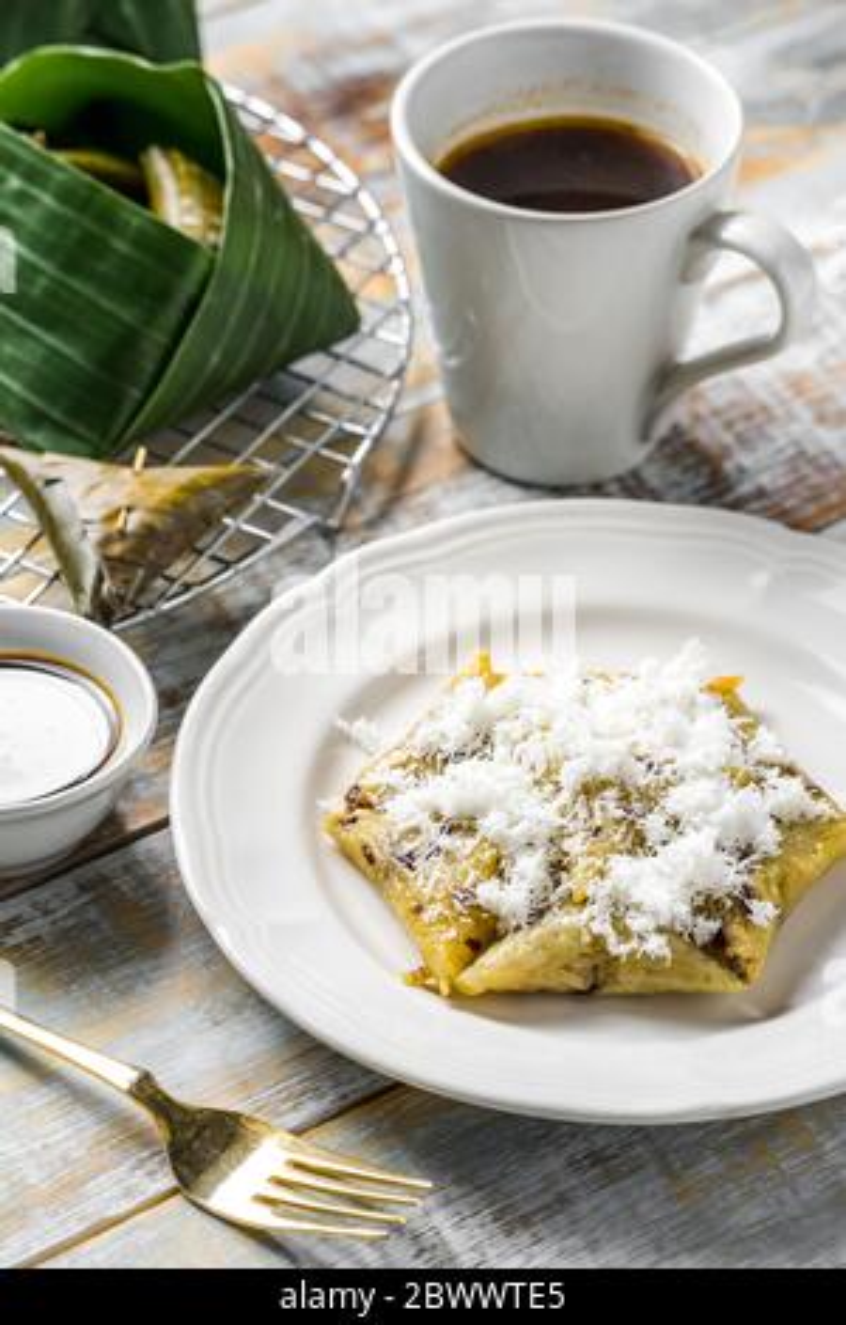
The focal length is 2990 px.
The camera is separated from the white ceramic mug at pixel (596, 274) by 75.1 cm.
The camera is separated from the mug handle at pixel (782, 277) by 75.6 cm.
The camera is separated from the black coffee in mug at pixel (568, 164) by 78.8 cm.
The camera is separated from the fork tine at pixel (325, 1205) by 62.5 cm.
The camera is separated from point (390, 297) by 84.9 cm.
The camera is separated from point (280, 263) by 79.2 cm.
